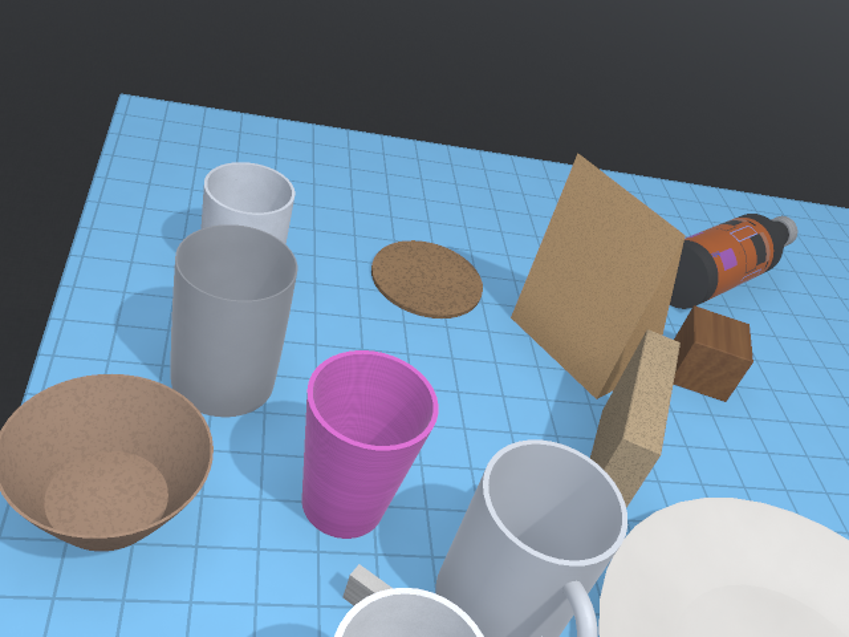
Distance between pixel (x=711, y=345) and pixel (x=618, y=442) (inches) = 7
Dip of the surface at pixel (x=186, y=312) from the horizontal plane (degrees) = 90
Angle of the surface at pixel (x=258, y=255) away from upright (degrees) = 0
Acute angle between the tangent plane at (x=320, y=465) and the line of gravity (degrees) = 7
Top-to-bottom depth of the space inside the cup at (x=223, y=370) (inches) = 4
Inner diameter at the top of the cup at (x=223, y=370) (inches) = 3
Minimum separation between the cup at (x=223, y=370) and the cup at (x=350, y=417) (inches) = 2
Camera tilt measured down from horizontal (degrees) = 40
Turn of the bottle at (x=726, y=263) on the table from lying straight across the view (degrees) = 39
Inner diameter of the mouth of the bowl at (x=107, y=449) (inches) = 4
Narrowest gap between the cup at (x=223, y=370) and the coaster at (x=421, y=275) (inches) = 5
